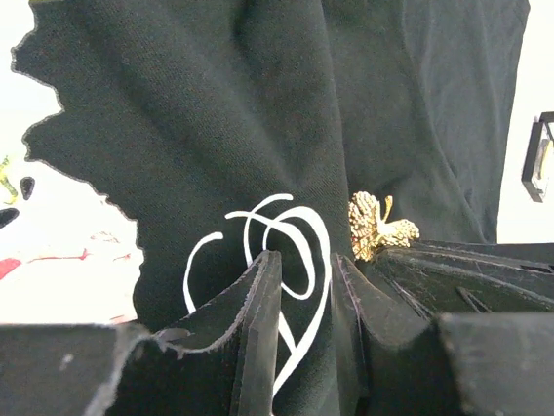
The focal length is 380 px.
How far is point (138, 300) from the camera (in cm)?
11.3
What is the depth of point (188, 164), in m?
0.12
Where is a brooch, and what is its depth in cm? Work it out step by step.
Position in the image: (372, 233)
Opposite edges: (369, 193), (388, 245)
Span in pixels = √((388 - 369)² + (245 - 193)²) = 55 px
Actual span ≈ 2.4 cm
Distance = focal length × actual span / span in pixels = 380 × 2.4 / 55 = 16.6 cm
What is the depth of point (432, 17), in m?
0.22
